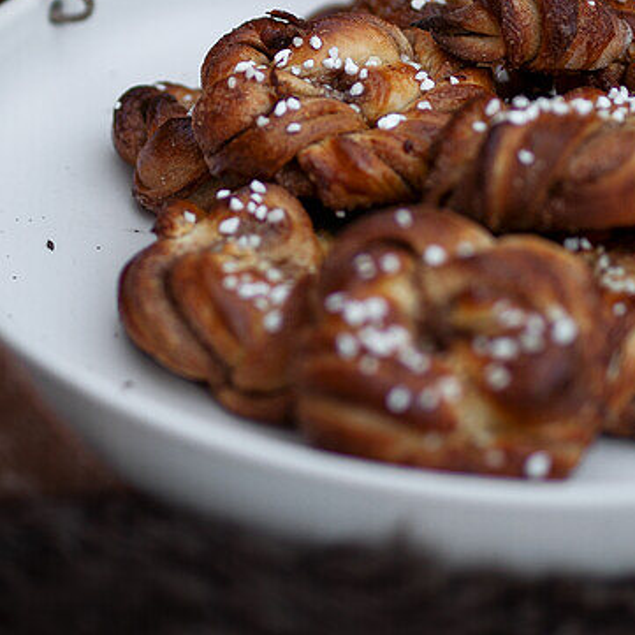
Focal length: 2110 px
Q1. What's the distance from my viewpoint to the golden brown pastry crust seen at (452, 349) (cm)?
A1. 64.7 centimeters

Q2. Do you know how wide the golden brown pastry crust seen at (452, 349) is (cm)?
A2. 9.0 centimeters

